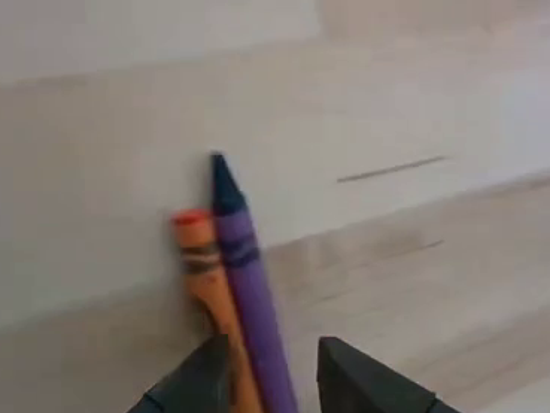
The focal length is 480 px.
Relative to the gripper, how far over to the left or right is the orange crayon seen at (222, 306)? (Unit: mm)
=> 12 mm to the left, roughly.
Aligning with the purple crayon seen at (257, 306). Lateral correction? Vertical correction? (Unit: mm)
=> 4 mm to the left and 9 mm up, then it's aligned.
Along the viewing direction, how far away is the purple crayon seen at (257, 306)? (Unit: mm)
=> Around 114 mm.
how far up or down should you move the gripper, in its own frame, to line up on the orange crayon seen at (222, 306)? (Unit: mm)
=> 10 mm up.
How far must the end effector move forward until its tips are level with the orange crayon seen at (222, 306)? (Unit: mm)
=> 6 mm or so.
